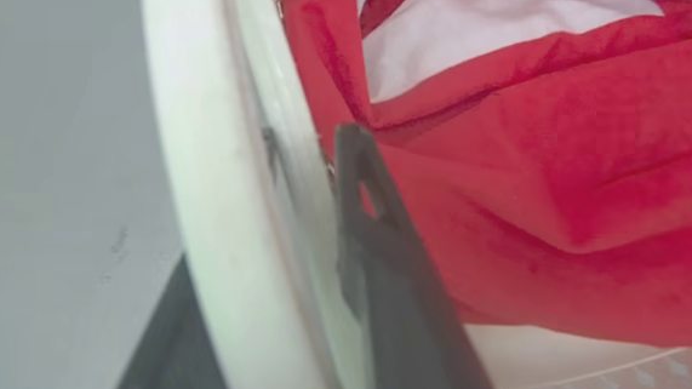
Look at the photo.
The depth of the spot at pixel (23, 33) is 18.2 inches.
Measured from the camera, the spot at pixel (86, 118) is 18.2 inches away.
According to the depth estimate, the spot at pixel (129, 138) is 18.2 inches from the camera.
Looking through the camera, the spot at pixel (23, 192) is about 18.0 inches away.
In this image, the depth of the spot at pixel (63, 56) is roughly 18.2 inches.
